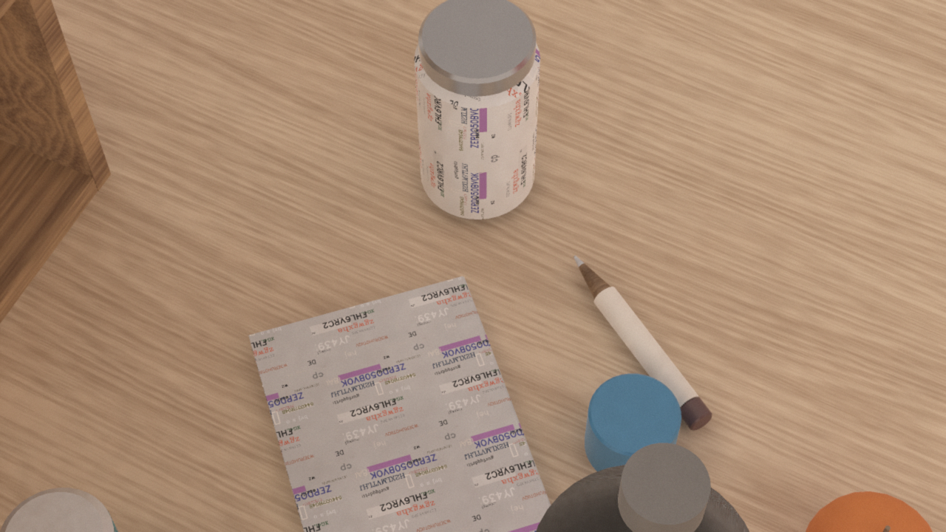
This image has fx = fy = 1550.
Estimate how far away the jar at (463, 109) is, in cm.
89.1
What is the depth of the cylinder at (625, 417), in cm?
83.8
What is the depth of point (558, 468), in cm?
86.3
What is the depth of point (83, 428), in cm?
87.8
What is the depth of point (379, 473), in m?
0.848
